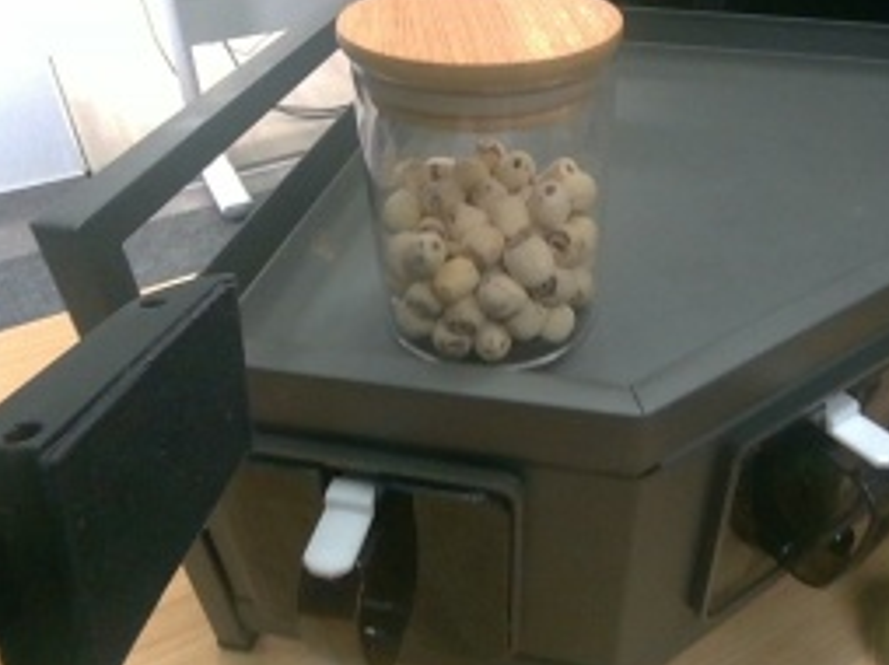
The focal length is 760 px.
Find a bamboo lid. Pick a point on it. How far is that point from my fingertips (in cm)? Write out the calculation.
Where the fingertips would meet: at (575, 312), depth ≈ 11.4 cm
Bamboo lid: at (477, 36), depth ≈ 16.4 cm
Forward = object depth − fingertip depth = 16.4 − 11.4 = 5.0 cm
Right of the fingertips ≈ -1.7 cm
Down from the fingertips ≈ -5.6 cm
Total distance = √(forward² + right² + down²) = √(5.0² + (-1.7)² + (-5.6)²) = 7.7 cm
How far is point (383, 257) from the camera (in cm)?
19.8
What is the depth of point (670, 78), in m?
0.373
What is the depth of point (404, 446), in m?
0.183
